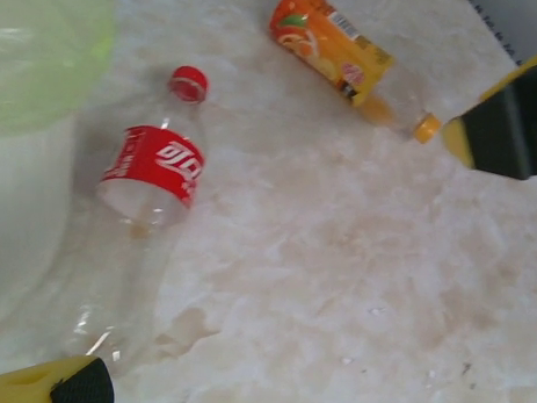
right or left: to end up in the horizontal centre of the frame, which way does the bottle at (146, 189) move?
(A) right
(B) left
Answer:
A
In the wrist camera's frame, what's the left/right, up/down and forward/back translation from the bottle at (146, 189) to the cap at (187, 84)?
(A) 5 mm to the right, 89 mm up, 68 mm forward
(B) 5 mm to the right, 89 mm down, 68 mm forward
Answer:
A
